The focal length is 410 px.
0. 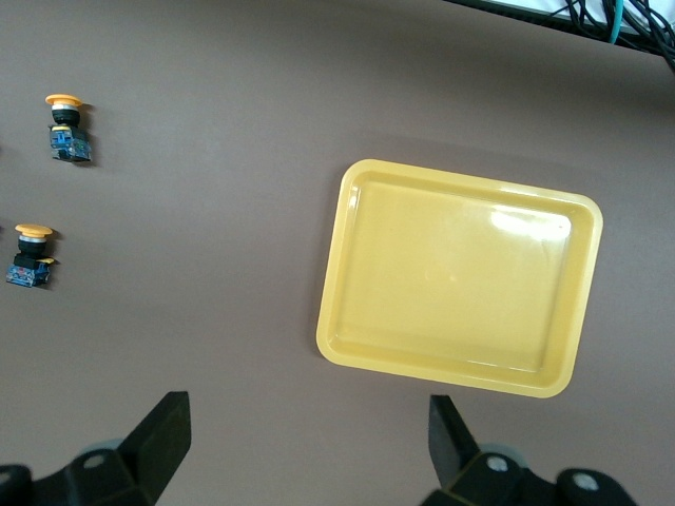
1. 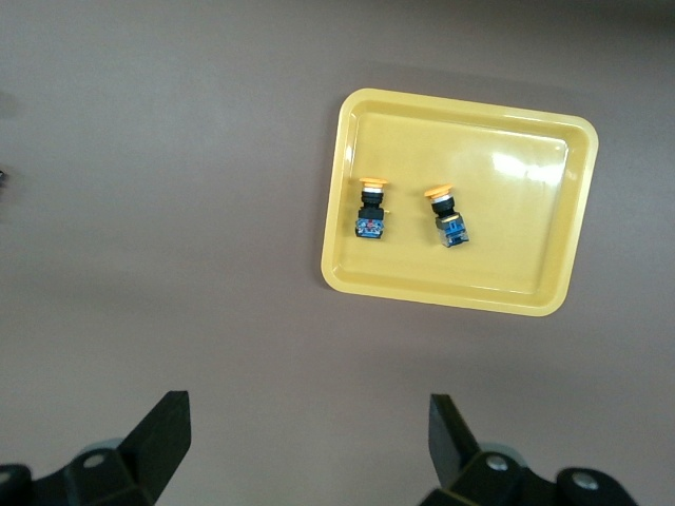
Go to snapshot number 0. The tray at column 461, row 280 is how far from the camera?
21.3 inches

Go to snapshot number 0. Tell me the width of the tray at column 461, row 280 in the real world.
13.1 inches

